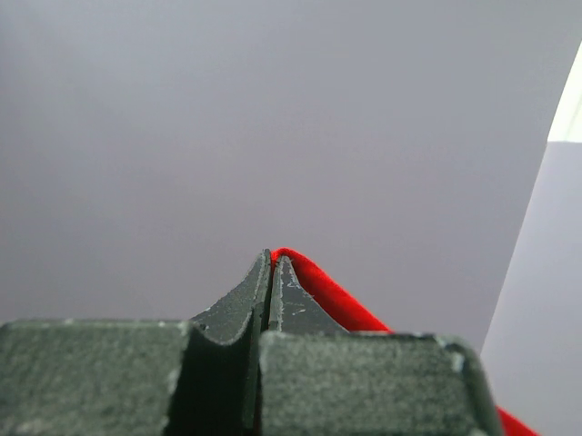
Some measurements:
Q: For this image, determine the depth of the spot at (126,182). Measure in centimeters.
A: 62 centimeters
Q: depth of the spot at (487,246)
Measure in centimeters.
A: 91 centimeters
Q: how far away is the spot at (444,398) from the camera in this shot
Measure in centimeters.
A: 3 centimeters
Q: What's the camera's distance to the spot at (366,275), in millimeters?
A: 820 millimeters
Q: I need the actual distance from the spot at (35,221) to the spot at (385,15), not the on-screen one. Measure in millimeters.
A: 747 millimeters
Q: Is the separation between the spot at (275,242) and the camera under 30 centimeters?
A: Nope
